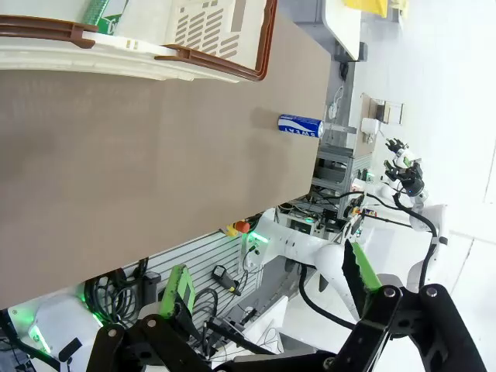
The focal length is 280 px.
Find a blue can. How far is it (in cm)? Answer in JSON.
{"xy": [300, 126], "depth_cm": 78.3}
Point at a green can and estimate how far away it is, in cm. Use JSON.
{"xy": [97, 12], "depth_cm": 26.8}
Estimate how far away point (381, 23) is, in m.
3.658
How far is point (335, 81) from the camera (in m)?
3.790
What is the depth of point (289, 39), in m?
0.741
